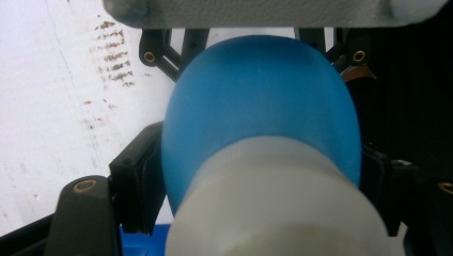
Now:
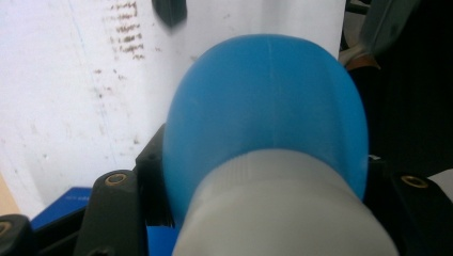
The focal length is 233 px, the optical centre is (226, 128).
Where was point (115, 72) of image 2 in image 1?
[105, 101]
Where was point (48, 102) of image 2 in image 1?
[38, 139]
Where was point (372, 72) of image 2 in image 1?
[368, 81]
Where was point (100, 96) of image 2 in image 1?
[91, 127]
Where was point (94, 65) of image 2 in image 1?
[83, 96]
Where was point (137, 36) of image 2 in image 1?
[125, 63]
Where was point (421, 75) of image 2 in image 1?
[420, 78]
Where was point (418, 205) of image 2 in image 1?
on the gripper
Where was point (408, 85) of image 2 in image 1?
[408, 90]
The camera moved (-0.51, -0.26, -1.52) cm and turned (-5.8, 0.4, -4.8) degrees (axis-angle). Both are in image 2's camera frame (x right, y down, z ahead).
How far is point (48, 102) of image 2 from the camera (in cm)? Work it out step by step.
Match in image 1: (38, 139)
Lens distortion: small
Without the rotation = (38, 139) rotated by (5.8, -0.4, 4.8) degrees = (35, 99)
Disparity in x = 35 - 48 = -13 px
Pixels from centre = 35 - 226 = -191 px
Depth = (focal length * move right - pixels from centre * move ahead) / disparity = (233 * (-0.51) - (-191) * (-1.52)) / (-13) = (-118.83 - 290.32) / (-13) = -409.15 / (-13) = 31.5 cm
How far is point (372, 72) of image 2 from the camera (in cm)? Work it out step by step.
Match in image 1: (368, 81)
Lens distortion: small
Without the rotation = (368, 81) rotated by (5.8, -0.4, 4.8) degrees = (374, 69)
Disparity in y = 69 - 72 = -3 px, too small to triangulate
Estimated depth ~ 55.0 cm
